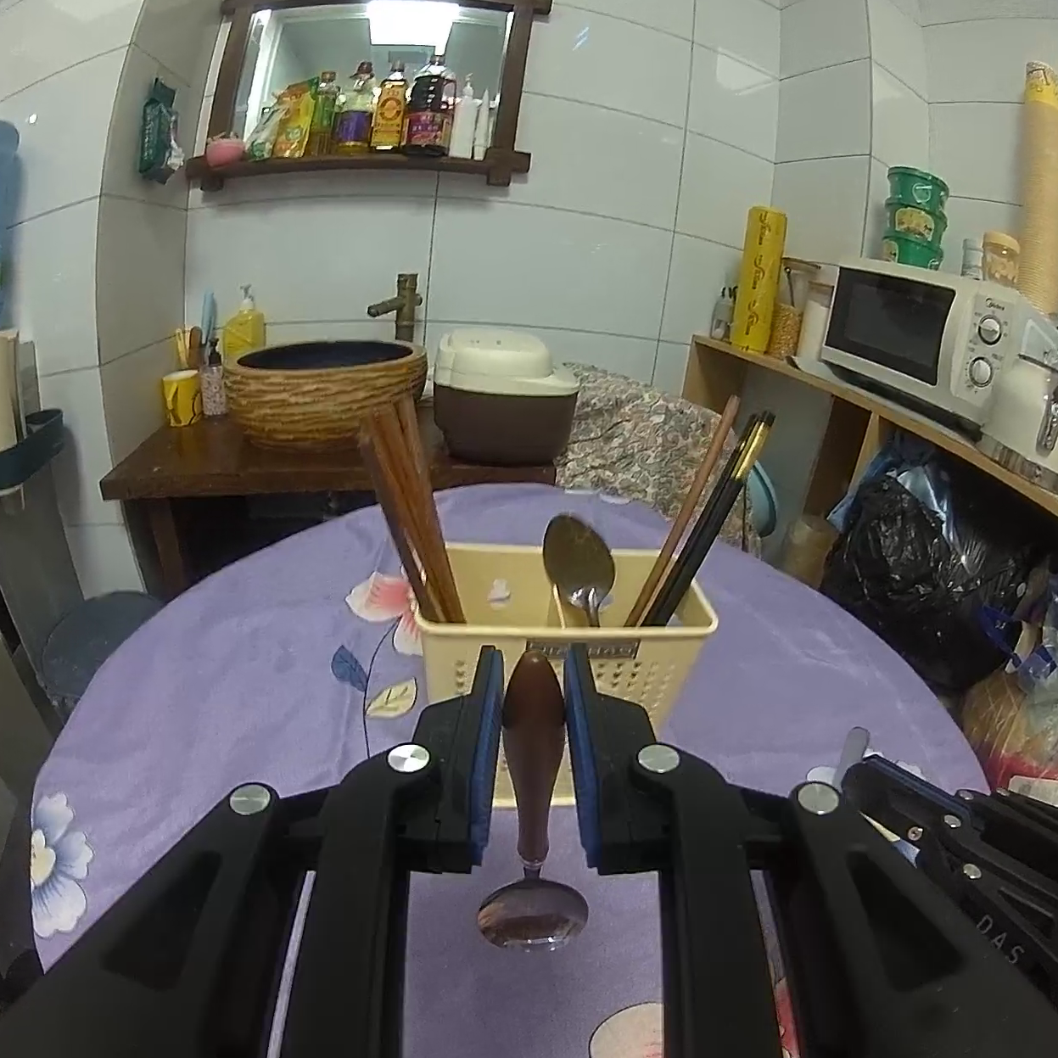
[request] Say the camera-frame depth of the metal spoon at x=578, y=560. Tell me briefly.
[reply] About 27.7 cm.
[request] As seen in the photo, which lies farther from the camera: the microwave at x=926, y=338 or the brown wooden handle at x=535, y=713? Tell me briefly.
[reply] The microwave, by depth.
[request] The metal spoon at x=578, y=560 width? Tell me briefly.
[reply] Somewhere near 3.7 cm.
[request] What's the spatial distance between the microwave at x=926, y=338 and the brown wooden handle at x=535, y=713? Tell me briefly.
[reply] Looks like 97.7 cm.
